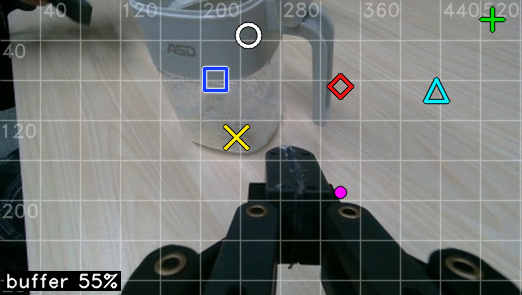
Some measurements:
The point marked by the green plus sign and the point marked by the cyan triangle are 16 cm apart.
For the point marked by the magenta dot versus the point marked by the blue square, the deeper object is the point marked by the magenta dot.
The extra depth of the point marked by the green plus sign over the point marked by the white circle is 17 cm.
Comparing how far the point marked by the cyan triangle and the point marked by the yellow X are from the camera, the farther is the point marked by the cyan triangle.
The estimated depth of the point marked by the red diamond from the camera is 24 cm.
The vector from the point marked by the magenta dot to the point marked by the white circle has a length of 11 cm.
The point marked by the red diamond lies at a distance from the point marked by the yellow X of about 12 cm.
